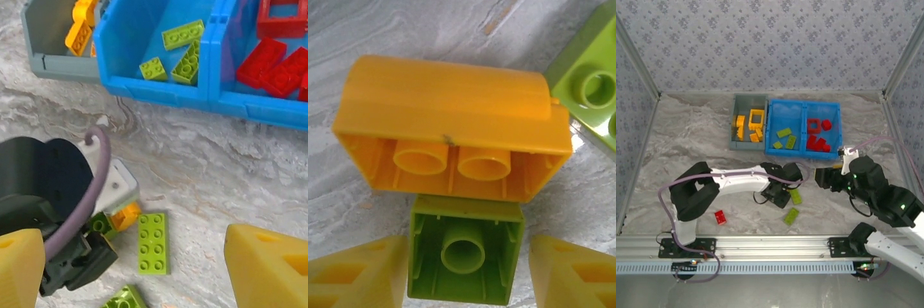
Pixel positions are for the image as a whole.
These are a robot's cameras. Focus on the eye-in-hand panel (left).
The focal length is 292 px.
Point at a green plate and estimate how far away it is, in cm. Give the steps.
Pixel: (152, 242)
Opposite edges: (154, 213), (154, 274)
Apparent span = 274 − 213 = 61 px
Physical span ≈ 6.4 cm
Depth = focal length × physical span ÷ apparent span = 292 × 6.4 ÷ 61 = 30.6 cm
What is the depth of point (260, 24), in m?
0.38
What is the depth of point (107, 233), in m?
0.34
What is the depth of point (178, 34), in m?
0.44
